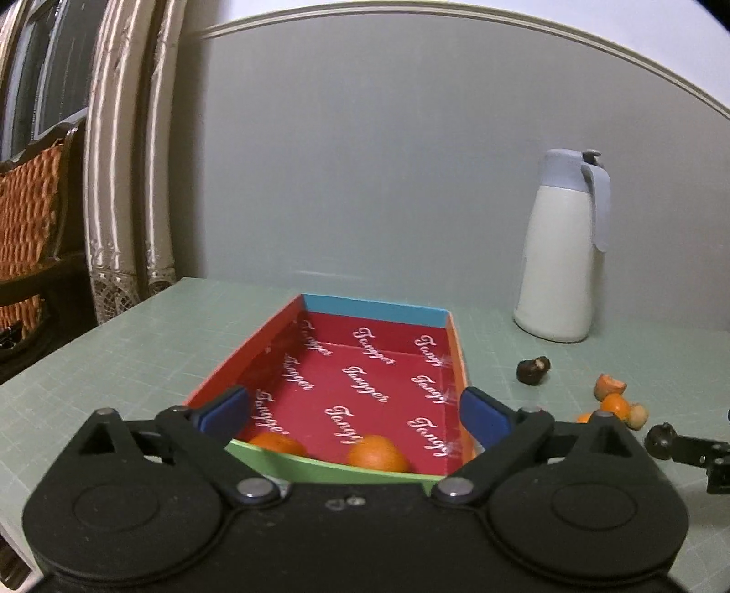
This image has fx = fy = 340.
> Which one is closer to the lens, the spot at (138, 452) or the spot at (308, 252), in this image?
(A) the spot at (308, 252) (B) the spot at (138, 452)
B
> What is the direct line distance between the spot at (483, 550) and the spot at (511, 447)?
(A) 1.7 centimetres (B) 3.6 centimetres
B
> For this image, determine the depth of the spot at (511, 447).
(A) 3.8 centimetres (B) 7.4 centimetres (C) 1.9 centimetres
B
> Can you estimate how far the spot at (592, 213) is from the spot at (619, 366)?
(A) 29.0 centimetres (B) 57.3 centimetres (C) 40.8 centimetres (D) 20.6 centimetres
D
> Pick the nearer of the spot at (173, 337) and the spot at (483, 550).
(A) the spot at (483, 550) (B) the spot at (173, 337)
A
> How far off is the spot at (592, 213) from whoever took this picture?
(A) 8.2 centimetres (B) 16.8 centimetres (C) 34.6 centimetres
C
